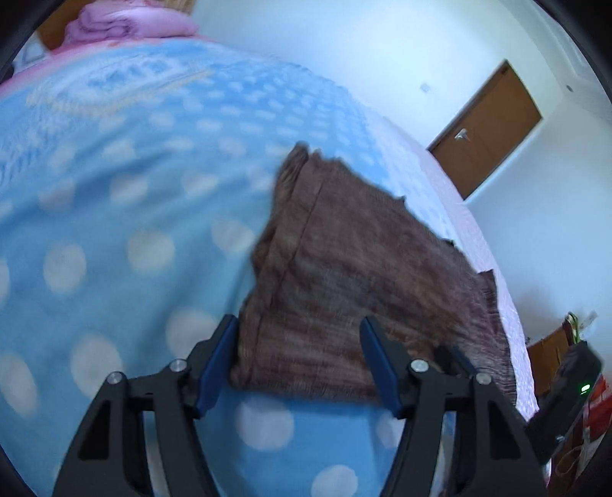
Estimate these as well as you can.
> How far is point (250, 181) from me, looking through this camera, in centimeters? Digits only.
19.1
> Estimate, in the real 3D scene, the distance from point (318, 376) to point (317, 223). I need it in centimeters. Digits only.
11.1
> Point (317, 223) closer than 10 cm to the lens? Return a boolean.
False
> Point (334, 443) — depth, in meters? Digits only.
0.097
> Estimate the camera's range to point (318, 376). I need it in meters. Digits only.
0.116
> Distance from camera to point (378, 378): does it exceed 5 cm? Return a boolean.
True
